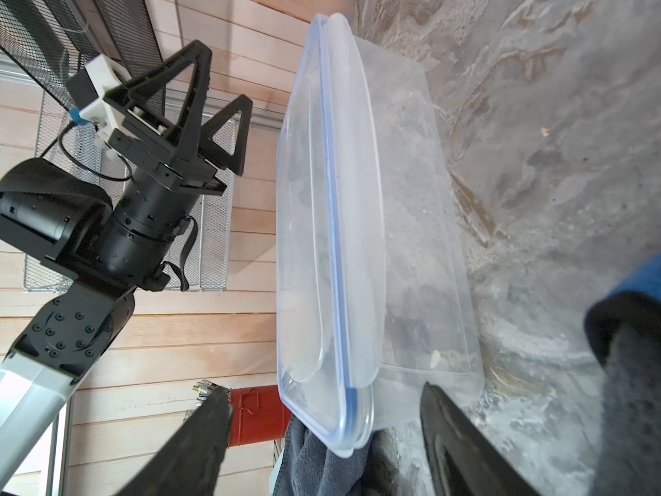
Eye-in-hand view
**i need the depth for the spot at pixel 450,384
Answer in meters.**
0.174 m, roughly.

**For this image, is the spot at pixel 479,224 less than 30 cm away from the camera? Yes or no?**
yes

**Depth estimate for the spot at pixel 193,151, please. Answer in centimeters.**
21.2 cm or so.

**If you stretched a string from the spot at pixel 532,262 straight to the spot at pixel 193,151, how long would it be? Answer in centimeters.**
approx 22.9 cm

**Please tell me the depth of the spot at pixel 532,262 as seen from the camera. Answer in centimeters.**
Close to 13.0 cm.

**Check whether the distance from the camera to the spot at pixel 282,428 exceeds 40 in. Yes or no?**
no

